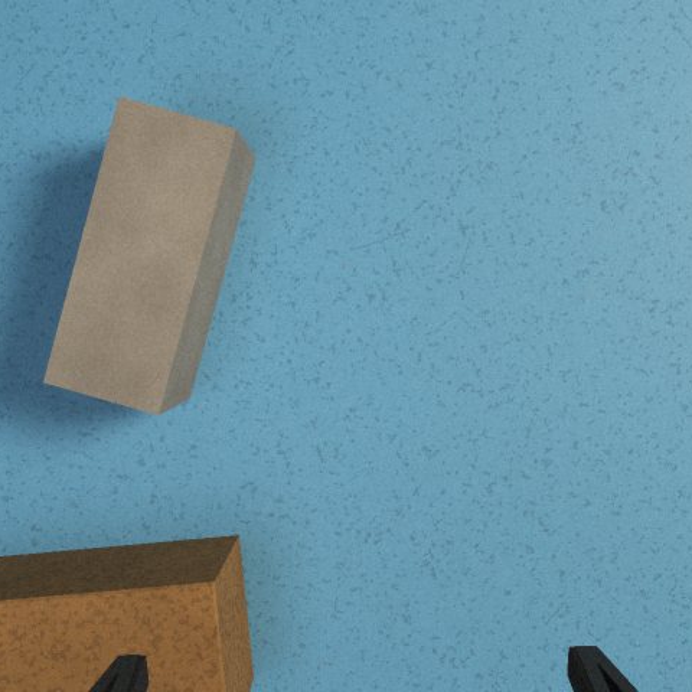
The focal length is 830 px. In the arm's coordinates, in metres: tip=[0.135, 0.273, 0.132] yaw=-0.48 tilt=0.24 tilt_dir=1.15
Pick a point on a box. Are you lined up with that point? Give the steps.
Box: pixel (88, 620)
Spot straight below the gripper: (358, 489)
Gap right in the picture ≈ -0.079 m
Gap up in the picture ≈ -0.026 m
Picture right, in the arm's axes = (cos(yaw), sin(yaw)) = (cos(-0.48), sin(-0.48)) = (0.887, -0.462)
Picture up, in the arm's axes = (-sin(yaw), cos(yaw)) = (0.462, 0.887)
Move = gap right × picture right + gap up × picture up = -0.079 × (0.887, -0.462) + (-0.026) × (0.462, 0.887) = (-0.082, 0.013) m
Target = tip + move = (0.135, 0.273) + (-0.082, 0.013) = (0.053, 0.286) m
Length of the move = √((-0.082)² + 0.013²) = 0.083 m
Lined up (within 0.02 m)? 0.083 ≥ 0.02, so no
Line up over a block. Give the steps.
Block: pixel (150, 258)
Spot straight below the gripper: (358, 489)
Gap right in the picture ≈ -0.058 m
Gap up in the picture ≈ 0.079 m
Picture right, in the arm's axes = (cos(yaw), sin(yaw)) = (cos(-0.48), sin(-0.48)) = (0.887, -0.462)
Picture up, in the arm's axes = (-sin(yaw), cos(yaw)) = (0.462, 0.887)
Move = gap right × picture right + gap up × picture up = -0.058 × (0.887, -0.462) + 0.079 × (0.462, 0.887) = (-0.015, 0.097) m
Target = tip + move = (0.135, 0.273) + (-0.015, 0.097) = (0.120, 0.370) m
Length of the move = √((-0.015)² + 0.097²) = 0.098 m
Lined up before moving (within 0.02 m)? 0.098 ≥ 0.02, so no
